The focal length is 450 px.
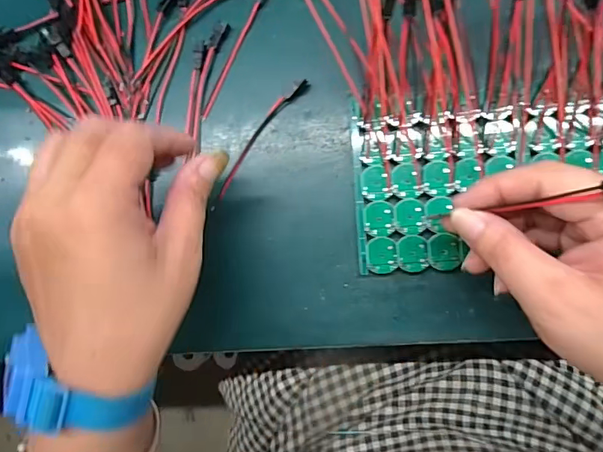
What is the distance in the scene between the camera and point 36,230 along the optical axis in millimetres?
188

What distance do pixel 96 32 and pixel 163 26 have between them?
44mm

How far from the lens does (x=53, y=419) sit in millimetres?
196

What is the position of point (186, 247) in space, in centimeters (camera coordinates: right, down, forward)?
(-5.4, 1.0, 21.4)

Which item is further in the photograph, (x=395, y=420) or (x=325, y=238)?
(x=395, y=420)

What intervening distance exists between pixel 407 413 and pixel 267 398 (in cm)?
11.9

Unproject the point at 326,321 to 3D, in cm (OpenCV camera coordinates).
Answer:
(1.6, 5.9, 28.2)

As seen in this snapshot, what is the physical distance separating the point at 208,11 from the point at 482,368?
32.8 cm

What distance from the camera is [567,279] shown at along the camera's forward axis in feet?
0.591

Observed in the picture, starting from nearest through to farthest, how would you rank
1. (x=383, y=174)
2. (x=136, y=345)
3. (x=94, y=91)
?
1. (x=136, y=345)
2. (x=383, y=174)
3. (x=94, y=91)

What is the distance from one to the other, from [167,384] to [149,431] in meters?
0.803

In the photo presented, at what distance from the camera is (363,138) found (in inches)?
10.82

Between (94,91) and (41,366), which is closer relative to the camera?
(41,366)

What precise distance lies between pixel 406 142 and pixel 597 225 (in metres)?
0.123

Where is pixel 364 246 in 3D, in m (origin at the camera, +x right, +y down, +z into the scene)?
(0.038, 0.012, 0.272)

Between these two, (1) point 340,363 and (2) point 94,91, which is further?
(1) point 340,363

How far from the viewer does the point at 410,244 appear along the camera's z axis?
0.882ft

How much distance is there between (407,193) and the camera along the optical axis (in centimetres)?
27.1

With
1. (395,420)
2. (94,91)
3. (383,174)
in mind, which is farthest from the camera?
(395,420)

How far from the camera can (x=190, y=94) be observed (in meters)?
0.298

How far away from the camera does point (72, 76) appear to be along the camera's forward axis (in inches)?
12.15

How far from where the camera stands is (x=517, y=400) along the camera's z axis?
33.8 cm

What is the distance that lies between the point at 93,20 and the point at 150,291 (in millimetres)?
208
